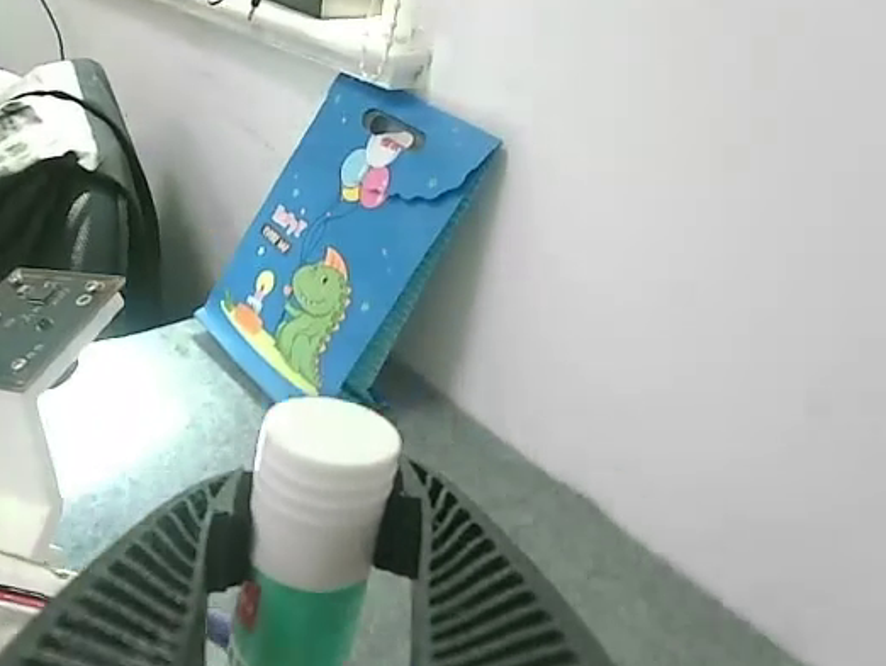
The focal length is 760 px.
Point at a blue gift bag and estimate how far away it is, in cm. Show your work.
Location: (343, 248)
Opposite edges: (264, 395), (418, 98)
Apparent size = √((418 - 264)² + (395 - 98)²) = 335 px
Actual size ≈ 26.4 cm
Depth = focal length · actual size / apparent size = 760 · 26.4 / 335 = 59.9 cm
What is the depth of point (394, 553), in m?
0.119
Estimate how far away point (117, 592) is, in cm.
9.1
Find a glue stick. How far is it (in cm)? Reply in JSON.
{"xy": [325, 454], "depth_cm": 11.5}
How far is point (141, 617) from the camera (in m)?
0.089
